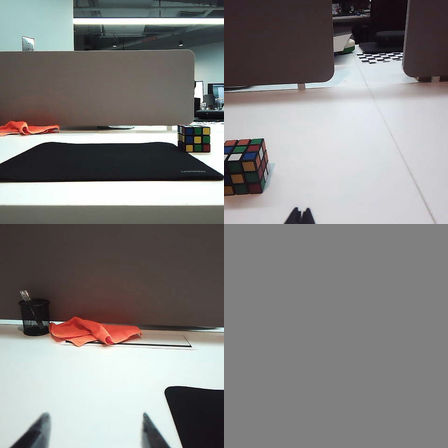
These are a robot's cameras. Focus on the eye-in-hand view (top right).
Relative to the end effector, the cube at pixel (241,167) falls on the left.
Counting only the direction the gripper points, the cube at pixel (241,167) is ahead of the jaw tips by 6.9 inches.
